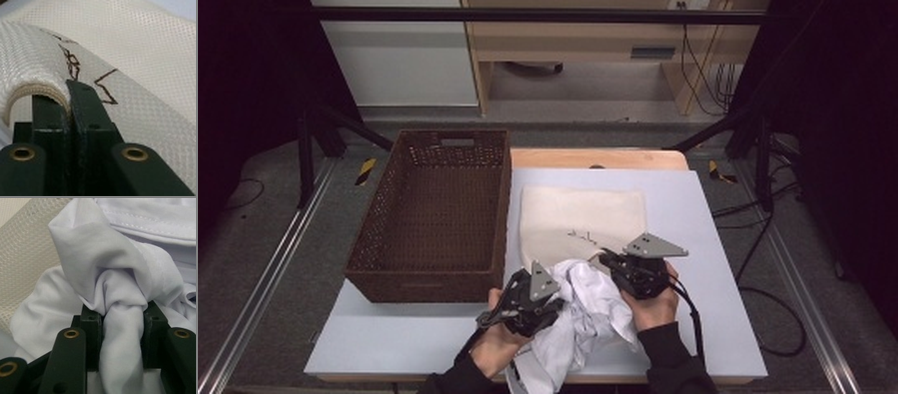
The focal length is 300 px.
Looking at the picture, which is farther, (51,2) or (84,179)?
(51,2)

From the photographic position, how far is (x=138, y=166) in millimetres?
69

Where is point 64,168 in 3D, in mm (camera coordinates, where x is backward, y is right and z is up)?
(-83, -9, -19)

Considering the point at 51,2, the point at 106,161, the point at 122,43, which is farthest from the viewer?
the point at 51,2

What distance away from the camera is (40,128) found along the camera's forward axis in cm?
8.0

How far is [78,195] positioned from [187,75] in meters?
0.208

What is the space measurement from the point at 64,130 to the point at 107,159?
1.5 centimetres

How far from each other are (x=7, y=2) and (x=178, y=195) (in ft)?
1.038

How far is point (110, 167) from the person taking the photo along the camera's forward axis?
7.3 cm

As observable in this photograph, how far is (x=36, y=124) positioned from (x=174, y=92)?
0.191m

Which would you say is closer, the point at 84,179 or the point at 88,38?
the point at 84,179

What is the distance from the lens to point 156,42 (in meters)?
0.297

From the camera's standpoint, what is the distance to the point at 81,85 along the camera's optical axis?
11.6 centimetres

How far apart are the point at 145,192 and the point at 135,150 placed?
1.6cm

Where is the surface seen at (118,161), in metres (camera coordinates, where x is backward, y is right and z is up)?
(-0.070, 0.004, -0.014)

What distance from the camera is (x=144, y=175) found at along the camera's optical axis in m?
0.066

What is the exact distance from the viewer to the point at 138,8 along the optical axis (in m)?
0.326

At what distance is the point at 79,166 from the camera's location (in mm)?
81

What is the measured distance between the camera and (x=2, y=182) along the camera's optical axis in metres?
0.059

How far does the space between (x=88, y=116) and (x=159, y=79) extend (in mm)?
186

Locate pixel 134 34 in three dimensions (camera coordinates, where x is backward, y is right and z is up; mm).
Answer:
(-303, 33, 62)

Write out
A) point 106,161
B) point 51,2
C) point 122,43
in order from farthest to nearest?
point 51,2 → point 122,43 → point 106,161

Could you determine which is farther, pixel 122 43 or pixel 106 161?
pixel 122 43
